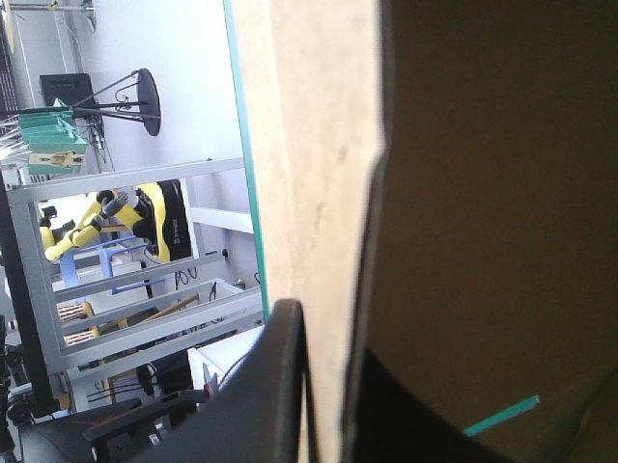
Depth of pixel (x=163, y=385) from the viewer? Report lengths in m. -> ~2.17 m
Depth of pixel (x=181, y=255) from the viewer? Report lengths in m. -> ~3.39 m
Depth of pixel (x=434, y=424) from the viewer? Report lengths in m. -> ~0.07 m
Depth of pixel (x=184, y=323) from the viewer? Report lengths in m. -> ~2.05 m
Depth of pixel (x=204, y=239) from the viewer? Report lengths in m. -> ~3.25 m
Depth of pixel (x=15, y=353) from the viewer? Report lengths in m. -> ~1.85 m
